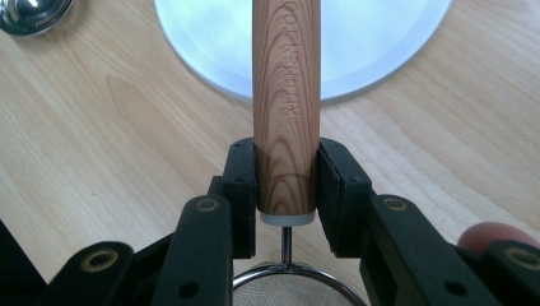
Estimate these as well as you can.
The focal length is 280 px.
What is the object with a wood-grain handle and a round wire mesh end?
A mesh strainer
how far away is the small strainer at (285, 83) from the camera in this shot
It's about 9.0 centimeters away.
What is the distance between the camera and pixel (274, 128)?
Approximately 9.2 centimeters.
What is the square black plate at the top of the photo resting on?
The plate is round and pale, not square and black; it's on a table.
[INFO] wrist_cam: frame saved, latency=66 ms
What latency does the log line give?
66 ms
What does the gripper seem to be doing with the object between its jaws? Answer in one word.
Holding
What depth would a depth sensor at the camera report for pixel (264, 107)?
The depth is 9.3 centimeters.
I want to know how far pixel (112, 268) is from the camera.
Close to 5.4 centimeters.
